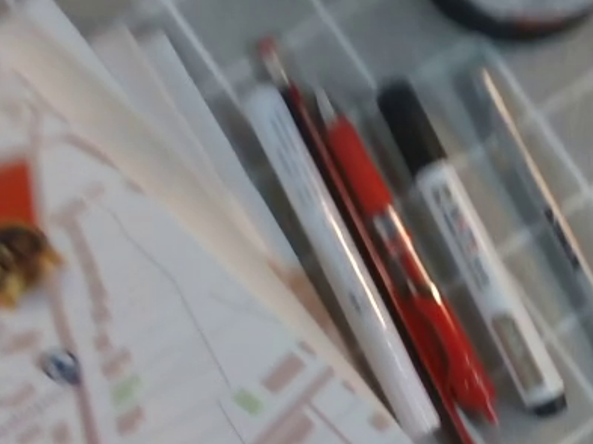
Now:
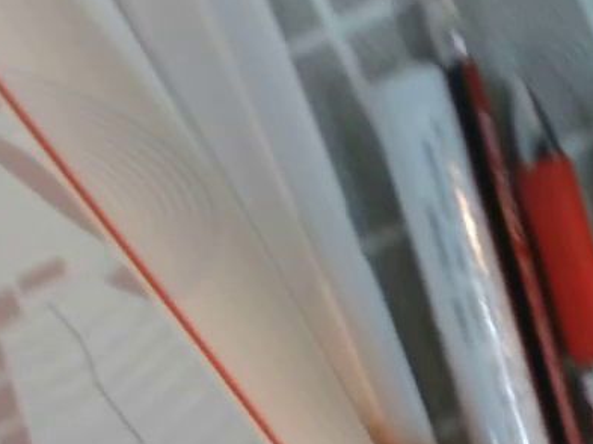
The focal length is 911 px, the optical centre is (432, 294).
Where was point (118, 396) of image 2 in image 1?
[135, 239]
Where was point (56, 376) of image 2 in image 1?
[106, 233]
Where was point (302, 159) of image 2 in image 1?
[214, 138]
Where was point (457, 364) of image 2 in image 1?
[306, 225]
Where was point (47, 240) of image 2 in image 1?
[95, 172]
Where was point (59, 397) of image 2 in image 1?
[108, 243]
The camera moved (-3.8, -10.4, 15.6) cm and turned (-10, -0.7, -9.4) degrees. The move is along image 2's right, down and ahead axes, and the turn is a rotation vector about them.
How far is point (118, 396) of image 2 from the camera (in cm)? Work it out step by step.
Same point in image 1: (135, 239)
Lens distortion: small
With the camera's turn undone = (135, 239) rotated by (10, 0.7, 9.4) degrees = (165, 28)
Shift in y = 28 − 396 = -368 px
Pixels from centre = 28 − 294 = -266 px
Depth = (focal length × move down − pixels from centre × move ahead) ÷ shift = (911 × (-10.4) − (-266) × 15.6) ÷ (-368) = (-9474.4 − (-4149.6)) ÷ (-368) = -5324.8 ÷ (-368) = 14.5 cm
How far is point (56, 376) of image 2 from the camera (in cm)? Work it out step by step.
Same point in image 1: (106, 233)
Lens distortion: small
With the camera's turn undone = (106, 233) rotated by (10, 0.7, 9.4) degrees = (136, 17)
Shift in y = 17 − 376 = -359 px
Pixels from centre = 17 − 294 = -277 px
Depth = (focal length × move down − pixels from centre × move ahead) ÷ shift = (911 × (-10.4) − (-277) × 15.6) ÷ (-359) = (-9474.4 − (-4321.2)) ÷ (-359) = -5153.2 ÷ (-359) = 14.4 cm
